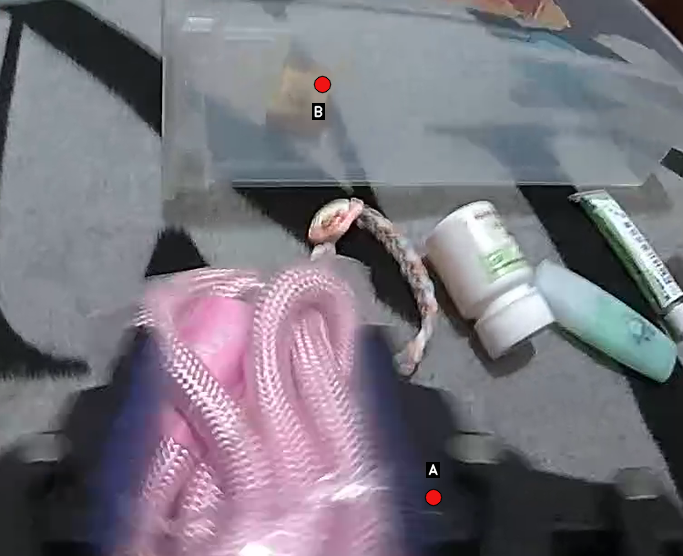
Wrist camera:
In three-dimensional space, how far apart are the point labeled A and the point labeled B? Around 5.2 in
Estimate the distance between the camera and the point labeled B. Around 6.7 in
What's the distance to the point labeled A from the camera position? Around 3.1 in
